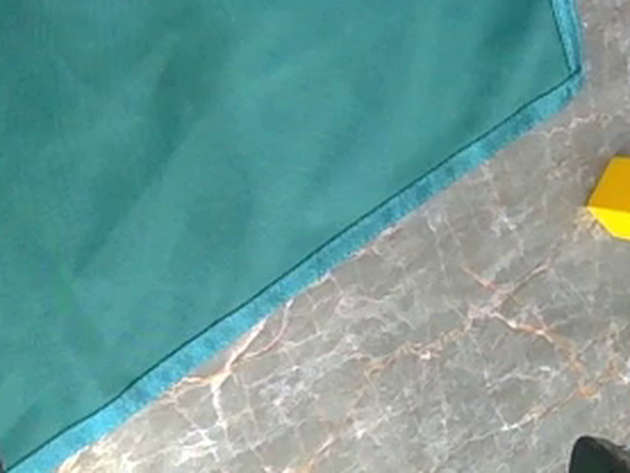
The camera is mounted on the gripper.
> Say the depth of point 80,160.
29.3 centimetres
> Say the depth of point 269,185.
33.2 centimetres
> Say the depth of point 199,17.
30.9 centimetres
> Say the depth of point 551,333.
42.2 centimetres
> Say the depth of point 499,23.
37.7 centimetres
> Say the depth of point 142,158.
30.5 centimetres
